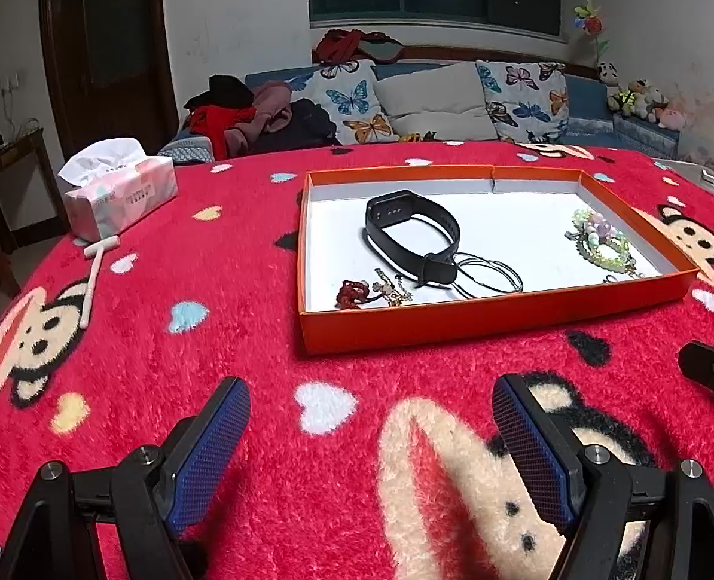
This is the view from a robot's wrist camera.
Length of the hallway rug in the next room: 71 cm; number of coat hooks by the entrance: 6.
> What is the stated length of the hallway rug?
71 cm
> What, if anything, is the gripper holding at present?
The gripper is not holding anything.
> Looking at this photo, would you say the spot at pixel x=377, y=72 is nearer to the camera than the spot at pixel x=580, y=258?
no
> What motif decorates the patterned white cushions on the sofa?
Colourful butterflies
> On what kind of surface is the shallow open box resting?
It is resting on a fuzzy red cloth with a cartoon print.
